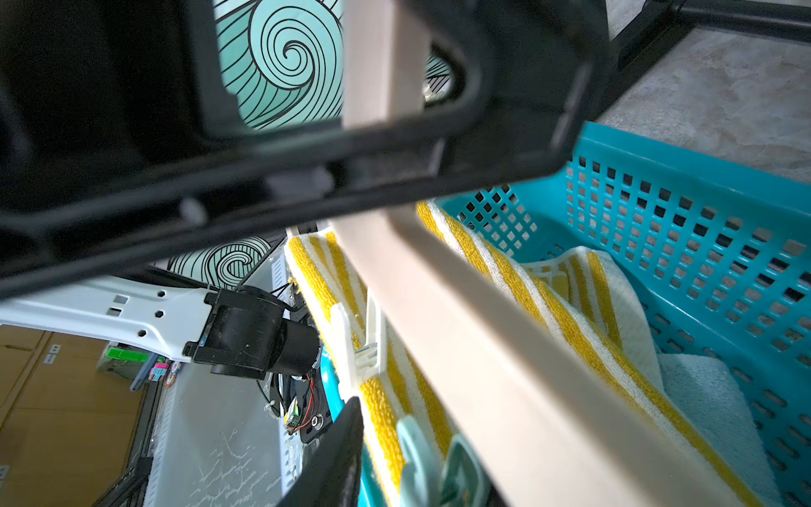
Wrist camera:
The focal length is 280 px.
- Operator question: how far should I jog the arm left/right and up/down to center on the white clothespin at <344, 348>?
- Left: 2.7cm; up: 0.7cm
- In this wrist-cam shot, is the pale-blue terry towel at <710, 404> right of the fingers? Answer yes or no.
- Yes
- How far must you still advance to be level with the yellow-and-white striped towel at <382, 407>?
- 1.1cm
- Is the yellow-and-white striped towel at <382, 407> left or right of the gripper, and by how much?
- Left: 1.3cm
- By how much should the gripper move forward to bring its tips level with the white clothespin at <344, 348>?
- 2.0cm
